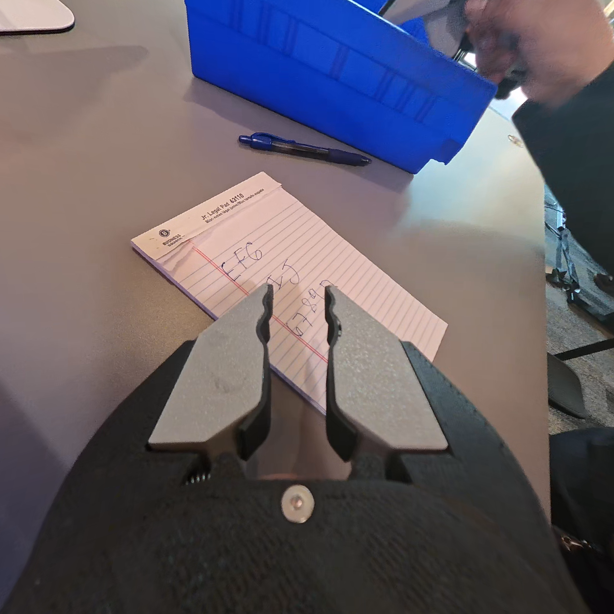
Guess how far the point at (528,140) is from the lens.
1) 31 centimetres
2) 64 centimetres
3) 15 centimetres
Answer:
1)
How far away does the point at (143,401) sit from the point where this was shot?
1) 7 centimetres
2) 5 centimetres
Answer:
1)
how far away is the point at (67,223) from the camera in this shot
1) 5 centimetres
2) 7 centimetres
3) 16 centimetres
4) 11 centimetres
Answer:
3)
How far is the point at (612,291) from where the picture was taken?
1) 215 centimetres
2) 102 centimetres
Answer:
1)
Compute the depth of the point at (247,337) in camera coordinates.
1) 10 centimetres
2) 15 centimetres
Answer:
1)
